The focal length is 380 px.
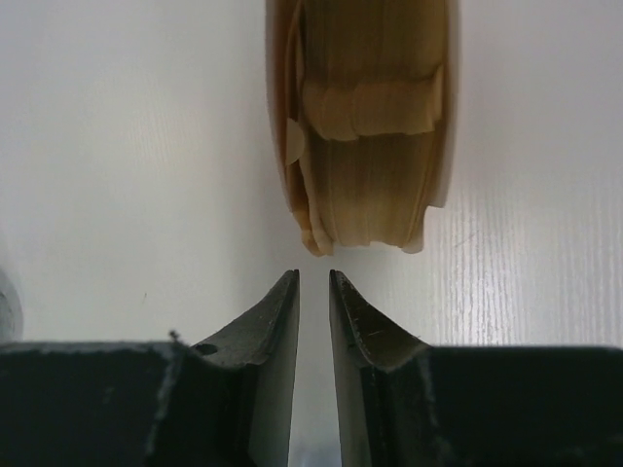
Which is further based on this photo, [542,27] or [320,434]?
[320,434]

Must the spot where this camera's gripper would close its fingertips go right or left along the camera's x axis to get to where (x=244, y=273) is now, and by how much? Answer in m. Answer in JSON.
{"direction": "left", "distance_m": 0.049}

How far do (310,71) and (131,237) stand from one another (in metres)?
0.22

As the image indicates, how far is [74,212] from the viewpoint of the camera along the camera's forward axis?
11.69 inches

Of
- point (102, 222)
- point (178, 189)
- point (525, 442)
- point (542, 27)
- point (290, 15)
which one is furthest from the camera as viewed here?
point (102, 222)

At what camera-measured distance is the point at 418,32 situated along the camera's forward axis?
0.12 metres

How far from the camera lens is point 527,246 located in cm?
22.2

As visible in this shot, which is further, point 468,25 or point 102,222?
point 102,222

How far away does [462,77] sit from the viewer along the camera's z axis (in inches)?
8.50

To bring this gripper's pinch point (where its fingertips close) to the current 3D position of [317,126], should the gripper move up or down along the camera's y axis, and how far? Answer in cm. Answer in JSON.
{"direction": "up", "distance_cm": 5.6}

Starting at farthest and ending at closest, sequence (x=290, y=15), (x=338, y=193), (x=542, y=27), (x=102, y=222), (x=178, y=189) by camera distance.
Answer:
(x=102, y=222), (x=178, y=189), (x=542, y=27), (x=338, y=193), (x=290, y=15)

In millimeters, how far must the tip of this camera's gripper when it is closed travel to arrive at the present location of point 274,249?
114

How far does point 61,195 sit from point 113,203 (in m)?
0.05

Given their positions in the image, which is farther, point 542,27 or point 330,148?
point 542,27

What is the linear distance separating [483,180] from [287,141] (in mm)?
135

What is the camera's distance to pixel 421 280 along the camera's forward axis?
0.787 ft

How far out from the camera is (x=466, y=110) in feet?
0.71

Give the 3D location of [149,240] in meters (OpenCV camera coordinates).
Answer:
(-0.125, 0.003, 0.284)

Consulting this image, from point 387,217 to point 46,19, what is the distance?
293mm

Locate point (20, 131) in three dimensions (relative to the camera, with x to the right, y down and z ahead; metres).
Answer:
(-0.233, -0.082, 0.297)

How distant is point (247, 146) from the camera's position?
9.95 inches

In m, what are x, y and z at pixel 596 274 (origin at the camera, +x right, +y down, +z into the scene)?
(0.160, 0.022, 0.215)

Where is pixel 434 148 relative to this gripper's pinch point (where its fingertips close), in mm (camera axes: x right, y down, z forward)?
(43, -48, -14)

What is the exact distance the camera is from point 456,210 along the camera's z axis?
228 mm

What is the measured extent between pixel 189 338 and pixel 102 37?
226 mm

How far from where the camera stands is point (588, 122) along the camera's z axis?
0.670 feet

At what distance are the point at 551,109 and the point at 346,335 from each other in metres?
0.20
